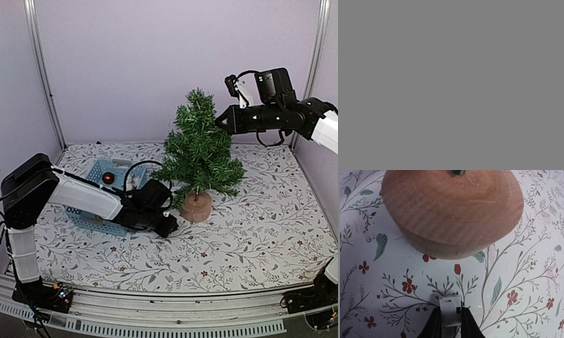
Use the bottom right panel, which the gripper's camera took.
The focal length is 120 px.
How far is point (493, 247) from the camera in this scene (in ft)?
0.380

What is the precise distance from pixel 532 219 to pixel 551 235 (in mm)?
46

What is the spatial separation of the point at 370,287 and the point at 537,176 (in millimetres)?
322

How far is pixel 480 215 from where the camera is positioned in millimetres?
66

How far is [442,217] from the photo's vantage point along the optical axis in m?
0.062

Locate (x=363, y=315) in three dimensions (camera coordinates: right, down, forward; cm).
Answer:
(-8.6, 6.3, 8.5)

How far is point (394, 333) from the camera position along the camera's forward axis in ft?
0.282

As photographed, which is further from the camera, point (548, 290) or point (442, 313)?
point (548, 290)

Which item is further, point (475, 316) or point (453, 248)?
point (475, 316)

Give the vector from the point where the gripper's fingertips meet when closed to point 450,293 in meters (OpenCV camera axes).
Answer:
(0.000, -0.016, 0.008)

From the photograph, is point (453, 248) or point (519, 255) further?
point (519, 255)

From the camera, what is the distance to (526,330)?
3.99 inches

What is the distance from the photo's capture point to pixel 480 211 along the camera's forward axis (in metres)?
0.066

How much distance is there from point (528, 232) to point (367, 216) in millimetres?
191

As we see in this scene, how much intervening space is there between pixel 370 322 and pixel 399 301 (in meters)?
0.042

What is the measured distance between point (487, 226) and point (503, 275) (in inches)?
2.68

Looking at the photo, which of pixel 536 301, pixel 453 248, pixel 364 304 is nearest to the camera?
pixel 453 248

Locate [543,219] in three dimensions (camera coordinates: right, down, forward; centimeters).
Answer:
(13.9, -4.9, 13.8)

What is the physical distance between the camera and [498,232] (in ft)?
0.215

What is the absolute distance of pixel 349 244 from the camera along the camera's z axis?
0.097m

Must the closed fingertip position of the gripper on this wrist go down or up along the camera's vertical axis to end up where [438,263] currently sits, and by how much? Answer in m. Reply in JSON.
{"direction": "up", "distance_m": 0.041}

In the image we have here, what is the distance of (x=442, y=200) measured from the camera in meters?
0.064

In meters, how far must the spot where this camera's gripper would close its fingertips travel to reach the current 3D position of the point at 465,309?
0.016

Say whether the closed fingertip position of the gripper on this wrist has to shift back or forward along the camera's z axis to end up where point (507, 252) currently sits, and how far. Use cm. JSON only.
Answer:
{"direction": "forward", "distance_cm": 2.3}

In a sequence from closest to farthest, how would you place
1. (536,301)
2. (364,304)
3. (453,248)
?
(453,248) → (364,304) → (536,301)

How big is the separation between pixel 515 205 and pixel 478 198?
29 mm

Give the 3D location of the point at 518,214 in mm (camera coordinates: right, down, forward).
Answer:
(47, -26, 71)
